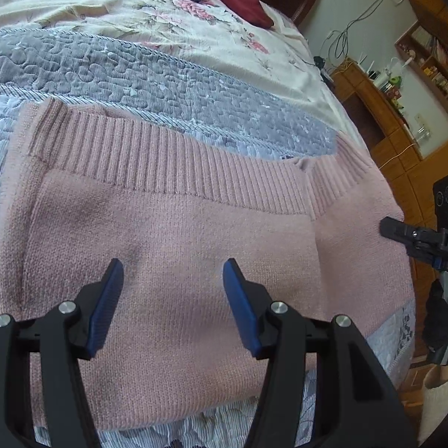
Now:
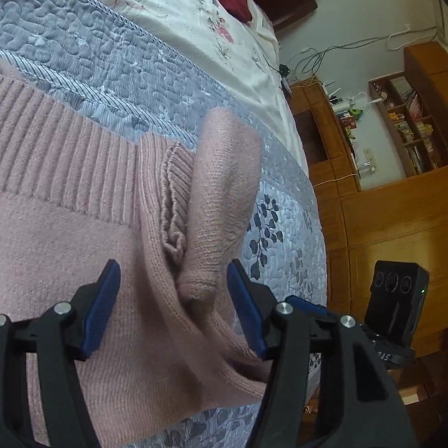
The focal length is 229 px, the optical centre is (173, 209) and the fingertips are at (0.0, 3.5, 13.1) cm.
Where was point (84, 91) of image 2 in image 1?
[182, 124]
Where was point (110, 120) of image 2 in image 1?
[208, 142]
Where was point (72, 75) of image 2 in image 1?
[168, 114]
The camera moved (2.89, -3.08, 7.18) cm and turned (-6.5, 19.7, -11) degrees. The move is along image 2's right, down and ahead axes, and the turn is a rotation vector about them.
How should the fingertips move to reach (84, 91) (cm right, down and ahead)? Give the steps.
Match in image 1: (182, 124)
Lens distortion: too large to triangulate
Depth by eye ~ 19.1 cm
Right of the camera ~ -8.7 cm
Down from the camera ~ -11.5 cm
From the fingertips = (right, down, depth) - fingertips = (-8.7, -11.5, 19.1) - (0.0, 3.5, 13.1) = (-8.7, -15.0, 6.0) cm
Would closing now pinch that exact spot? no
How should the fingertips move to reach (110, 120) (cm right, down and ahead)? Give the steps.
Match in image 1: (208, 142)
Lens distortion: too large to triangulate
Depth by eye ~ 20.7 cm
Right of the camera ~ -6.1 cm
Down from the camera ~ -8.7 cm
From the fingertips = (right, down, depth) - fingertips = (-6.1, -8.7, 20.7) - (0.0, 3.5, 13.1) = (-6.1, -12.2, 7.6) cm
Would closing now pinch that exact spot? no
